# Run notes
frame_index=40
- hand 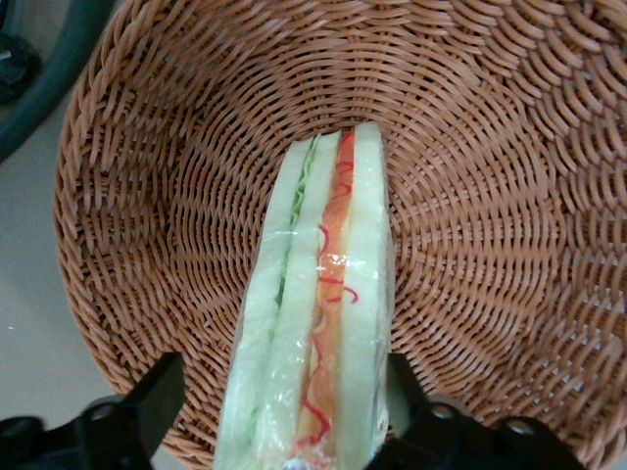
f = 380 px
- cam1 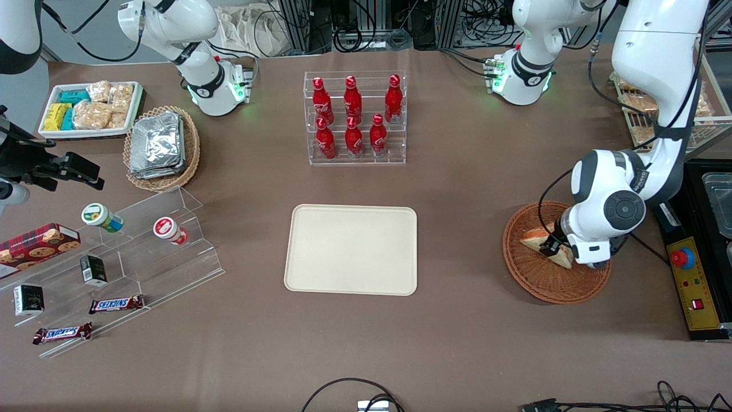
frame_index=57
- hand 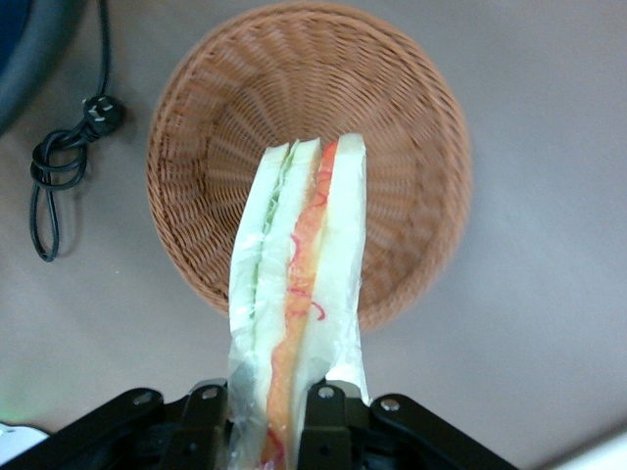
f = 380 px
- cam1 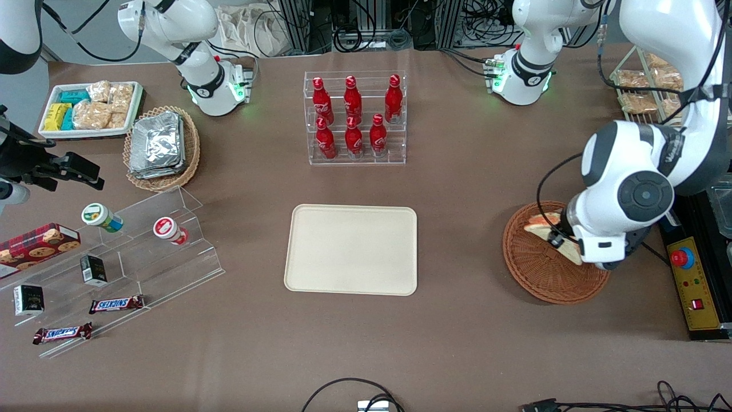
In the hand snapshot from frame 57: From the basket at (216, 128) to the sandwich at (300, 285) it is 292 millimetres.
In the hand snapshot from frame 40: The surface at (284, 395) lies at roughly 118 millimetres from the camera.
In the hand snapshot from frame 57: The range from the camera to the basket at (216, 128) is 385 millimetres.
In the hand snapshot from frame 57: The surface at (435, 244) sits 316 millimetres from the camera.
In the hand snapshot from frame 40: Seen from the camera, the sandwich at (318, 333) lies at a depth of 128 millimetres.
